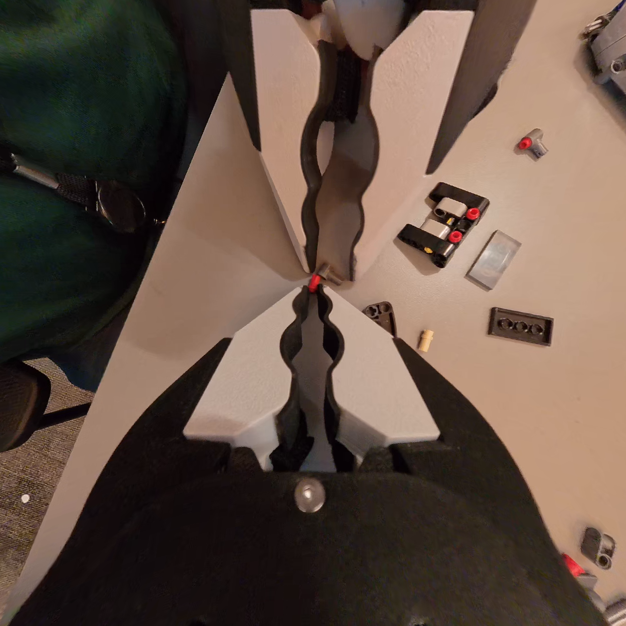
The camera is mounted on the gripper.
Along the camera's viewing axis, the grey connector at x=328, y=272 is 15.3 centimetres out.
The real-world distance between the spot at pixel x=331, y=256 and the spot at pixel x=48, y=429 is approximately 123.8 centimetres.
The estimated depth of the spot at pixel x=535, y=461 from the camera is 14.0 centimetres.
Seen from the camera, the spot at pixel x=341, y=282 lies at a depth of 15.4 centimetres.
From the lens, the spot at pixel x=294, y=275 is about 15.8 centimetres away.
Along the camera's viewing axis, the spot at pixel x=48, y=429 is 88.7 centimetres out.
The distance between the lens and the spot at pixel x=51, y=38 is 11.3 centimetres.
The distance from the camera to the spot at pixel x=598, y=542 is 12.9 centimetres.
